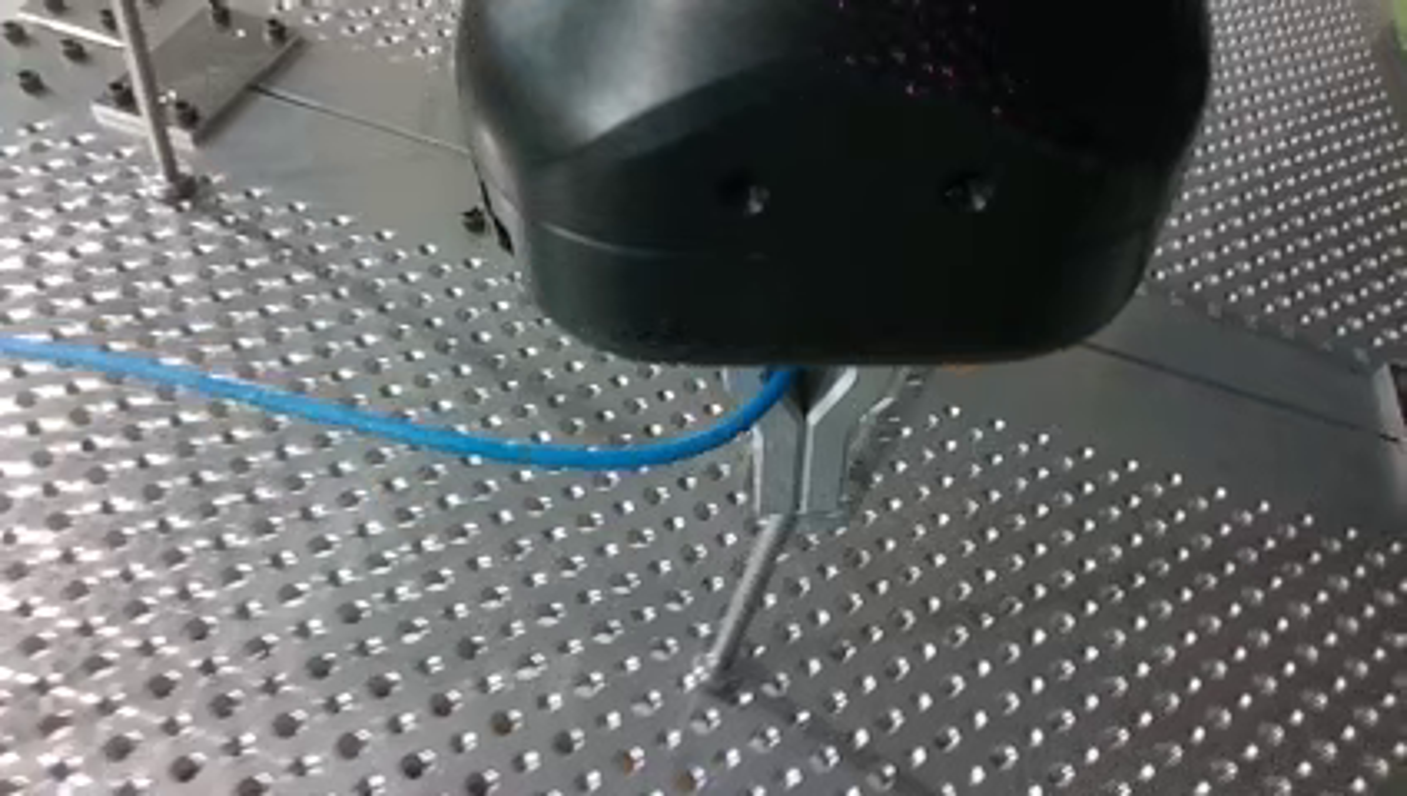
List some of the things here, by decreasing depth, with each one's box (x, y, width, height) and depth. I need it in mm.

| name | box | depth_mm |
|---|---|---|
| metal plate | [1151, 0, 256, 362] | 583 |
| metal plate | [93, 10, 206, 139] | 484 |

